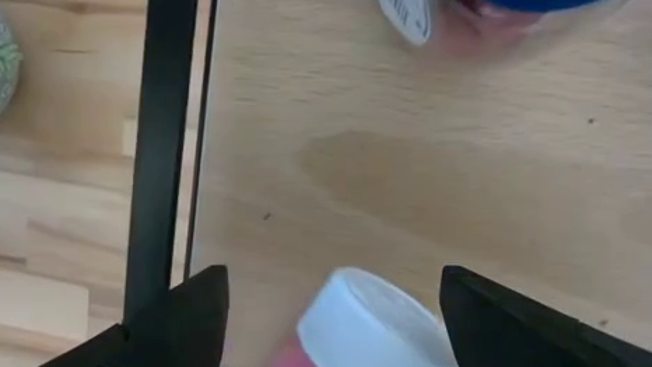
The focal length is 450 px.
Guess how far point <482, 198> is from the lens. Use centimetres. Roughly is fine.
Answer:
Looks like 13 centimetres.
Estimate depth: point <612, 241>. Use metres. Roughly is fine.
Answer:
It's 0.13 metres away.
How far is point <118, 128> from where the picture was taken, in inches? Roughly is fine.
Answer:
Roughly 12 inches from the viewpoint.
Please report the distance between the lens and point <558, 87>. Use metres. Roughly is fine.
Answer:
Approximately 0.12 metres.
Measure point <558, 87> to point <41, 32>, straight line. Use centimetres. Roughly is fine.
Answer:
Best guess: 31 centimetres.
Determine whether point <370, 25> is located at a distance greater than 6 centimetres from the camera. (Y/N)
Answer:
Y
